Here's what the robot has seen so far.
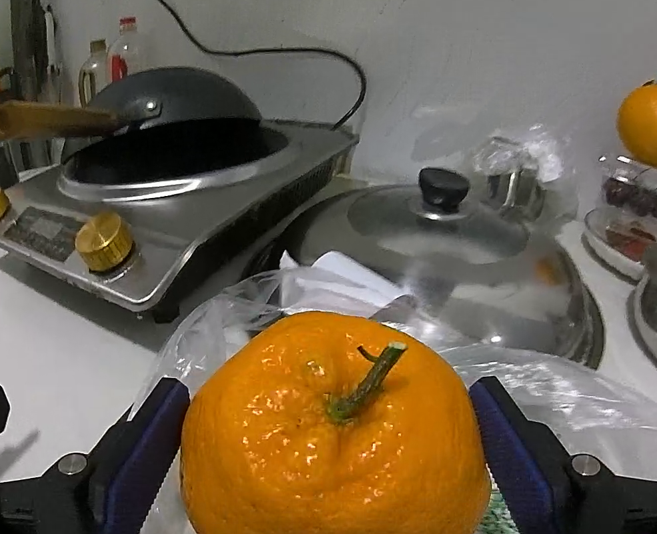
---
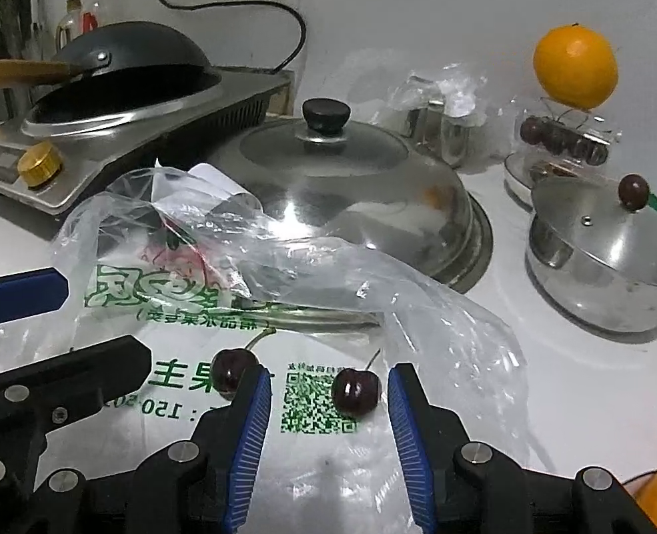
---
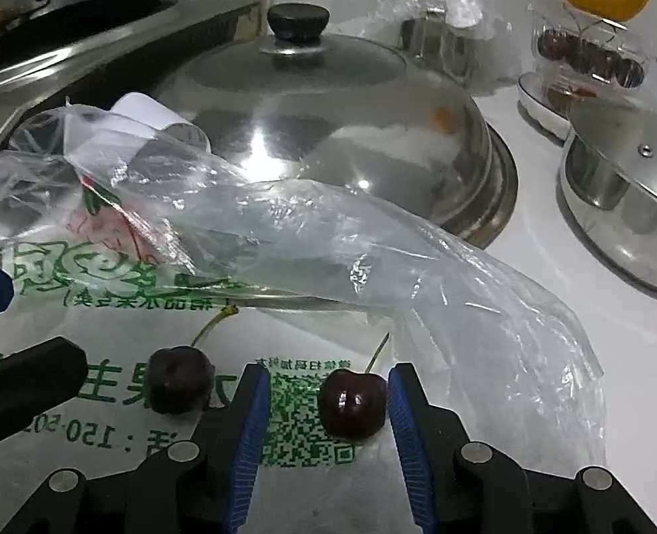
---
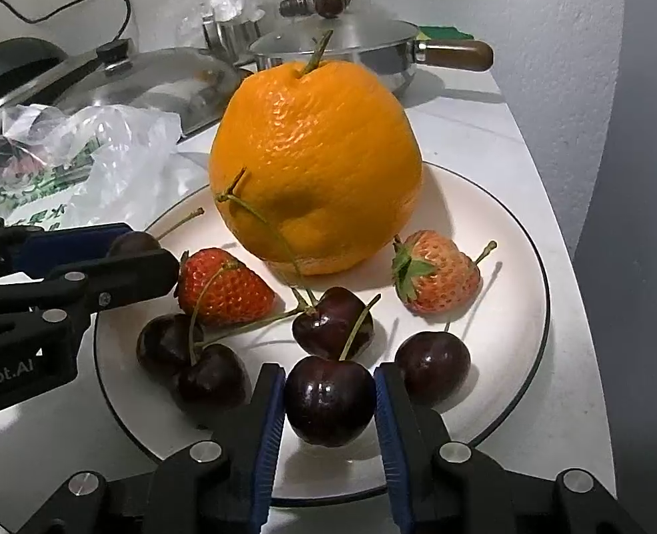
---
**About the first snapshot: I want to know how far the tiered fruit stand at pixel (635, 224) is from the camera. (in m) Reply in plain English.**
The distance from the camera to the tiered fruit stand at pixel (635, 224) is 0.356 meters.

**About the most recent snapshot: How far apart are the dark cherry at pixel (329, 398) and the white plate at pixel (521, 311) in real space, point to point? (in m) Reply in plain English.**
The white plate at pixel (521, 311) lies at a distance from the dark cherry at pixel (329, 398) of about 0.081 meters.

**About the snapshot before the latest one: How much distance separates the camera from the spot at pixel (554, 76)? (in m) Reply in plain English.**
The z-distance from the camera to the spot at pixel (554, 76) is 0.306 meters.

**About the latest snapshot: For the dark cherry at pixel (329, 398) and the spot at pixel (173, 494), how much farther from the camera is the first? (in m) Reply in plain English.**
Taking the spot at pixel (173, 494) as the reference, the dark cherry at pixel (329, 398) is farther away by 0.046 meters.

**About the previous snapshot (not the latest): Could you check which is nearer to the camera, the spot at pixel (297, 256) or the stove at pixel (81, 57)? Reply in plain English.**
Between the spot at pixel (297, 256) and the stove at pixel (81, 57), the one closer to the camera is the spot at pixel (297, 256).

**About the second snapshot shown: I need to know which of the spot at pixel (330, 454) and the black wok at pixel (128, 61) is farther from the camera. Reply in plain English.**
Between the black wok at pixel (128, 61) and the spot at pixel (330, 454), the one that lies farther from the camera is the black wok at pixel (128, 61).

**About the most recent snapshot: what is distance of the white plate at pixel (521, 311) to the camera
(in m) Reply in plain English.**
Judging by eye, the white plate at pixel (521, 311) is 0.141 meters from the camera.

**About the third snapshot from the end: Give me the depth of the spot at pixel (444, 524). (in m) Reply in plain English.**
The spot at pixel (444, 524) appears at a camera distance of 0.064 meters.

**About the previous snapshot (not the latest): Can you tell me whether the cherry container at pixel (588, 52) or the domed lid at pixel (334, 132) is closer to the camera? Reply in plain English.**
Of the domed lid at pixel (334, 132) and the cherry container at pixel (588, 52), the one nearer the lens is the domed lid.

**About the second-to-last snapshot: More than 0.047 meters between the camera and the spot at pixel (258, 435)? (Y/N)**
Y

